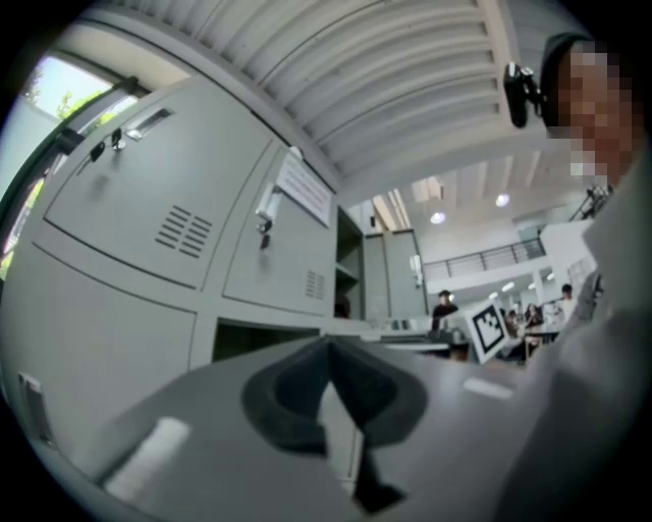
| depth to the spot at 379,189 | 1451 mm |
| depth to the spot at 427,174 | 1203 mm |
| depth to the spot at 312,123 | 1104 mm |
| depth to the spot at 250,246 | 258 mm |
| depth to the spot at 462,263 | 5051 mm |
| depth to the spot at 265,320 | 251 mm |
| distance from camera to the spot at 260,296 | 254 mm |
| range the spot at 462,263 to the spot at 427,174 | 5964 mm |
